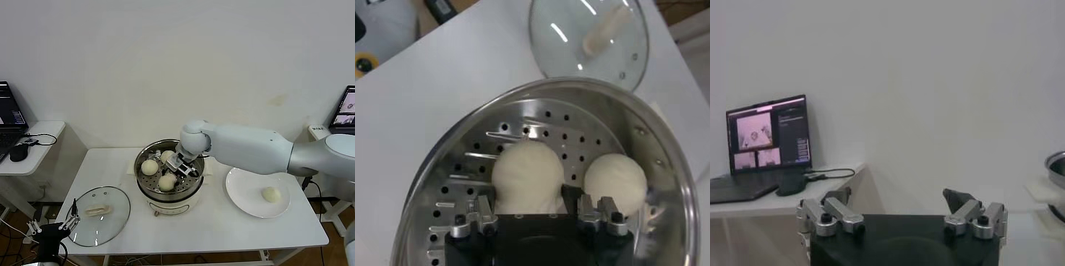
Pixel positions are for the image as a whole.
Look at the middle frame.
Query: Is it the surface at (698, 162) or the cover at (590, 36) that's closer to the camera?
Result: The cover at (590, 36) is nearer.
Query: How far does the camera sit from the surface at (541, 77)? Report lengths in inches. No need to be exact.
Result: The depth is 17in.
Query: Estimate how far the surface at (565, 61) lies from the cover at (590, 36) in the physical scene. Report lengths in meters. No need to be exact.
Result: I get 0.06m.
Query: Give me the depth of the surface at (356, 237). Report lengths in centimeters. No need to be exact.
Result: 32cm from the camera.
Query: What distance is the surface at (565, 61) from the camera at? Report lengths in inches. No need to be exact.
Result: Somewhere near 18in.
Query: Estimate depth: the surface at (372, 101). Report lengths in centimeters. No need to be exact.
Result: 34cm.
